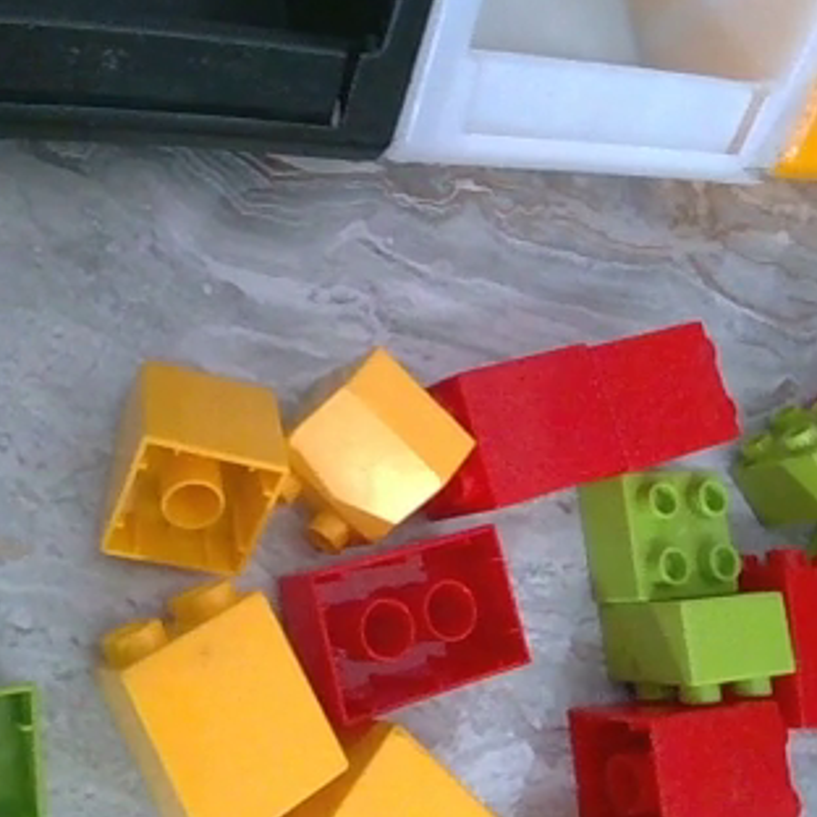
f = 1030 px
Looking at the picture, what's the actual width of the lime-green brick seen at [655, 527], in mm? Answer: 37 millimetres
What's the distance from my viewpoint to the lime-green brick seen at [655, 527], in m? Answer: 0.257 metres
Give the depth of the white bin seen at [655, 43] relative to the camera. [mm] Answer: 320 millimetres
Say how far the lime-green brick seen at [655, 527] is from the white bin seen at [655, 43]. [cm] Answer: 15.3 centimetres
